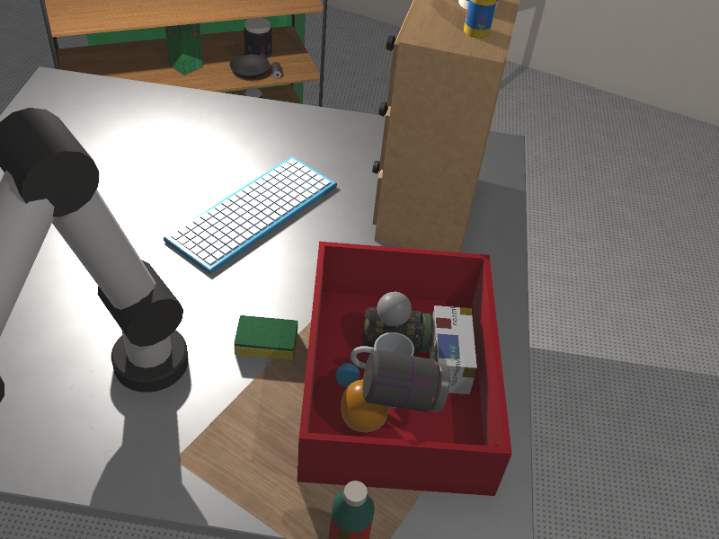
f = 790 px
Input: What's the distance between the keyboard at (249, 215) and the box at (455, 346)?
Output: 0.52 meters
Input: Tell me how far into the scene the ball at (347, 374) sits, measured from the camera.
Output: 1.29 meters
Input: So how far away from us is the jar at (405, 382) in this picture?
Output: 1.15 meters
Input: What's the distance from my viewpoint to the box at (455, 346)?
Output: 1.30 meters
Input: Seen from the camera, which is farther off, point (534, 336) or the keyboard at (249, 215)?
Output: point (534, 336)
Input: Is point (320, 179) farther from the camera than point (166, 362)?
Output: yes
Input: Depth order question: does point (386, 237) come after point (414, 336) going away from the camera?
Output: yes
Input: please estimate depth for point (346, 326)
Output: 1.41 meters
